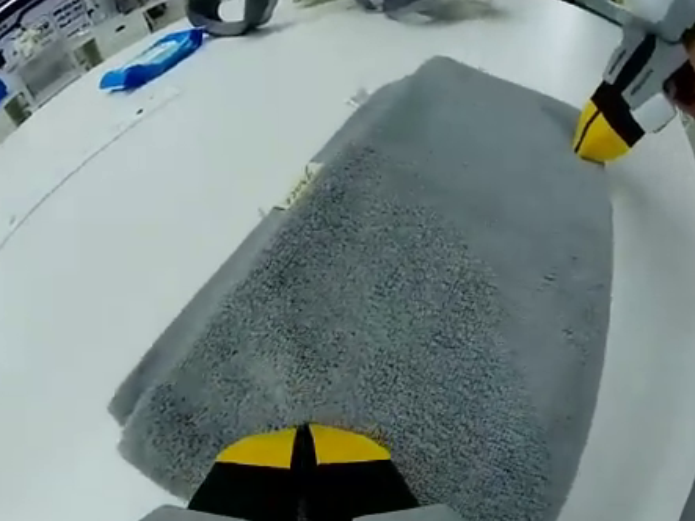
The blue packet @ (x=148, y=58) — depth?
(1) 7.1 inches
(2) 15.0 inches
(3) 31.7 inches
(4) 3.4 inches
2
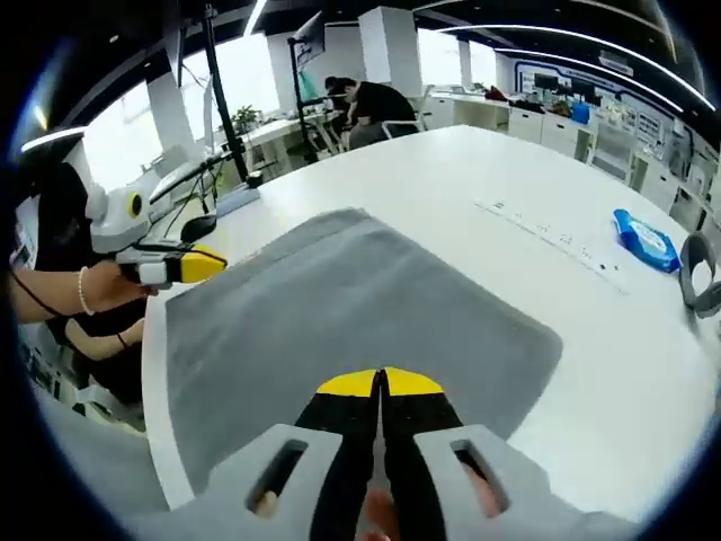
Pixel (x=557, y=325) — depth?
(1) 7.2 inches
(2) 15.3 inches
1
